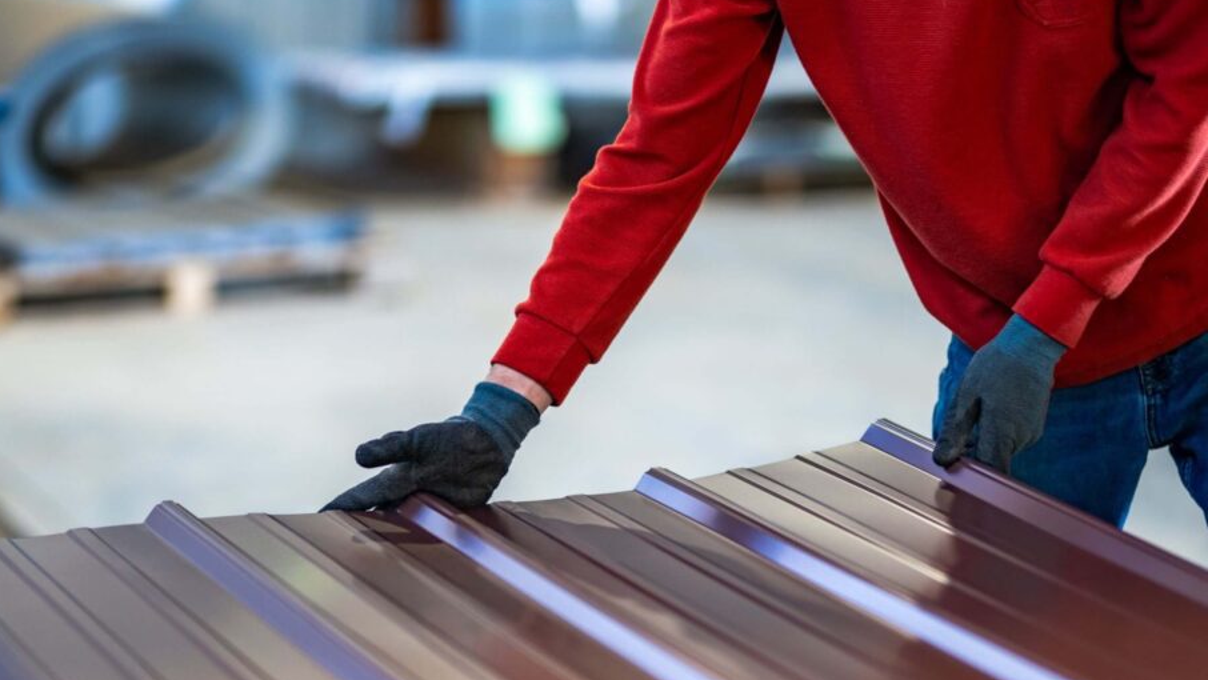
How wide should I open the fingers to get around the glove cuff at [502, 415] (m)? Just the number.

0.06

Could you estimate how far the glove cuff at [502, 415] is from the camera (m)? Just the number.

2.49

How long is the gray work glove at [446, 455] in reality (m)? Just the number.

0.22

I'd like to know the distance between the gray work glove at [446, 455] and the glove cuff at [502, 415]. Use m. Just the number.

0.07

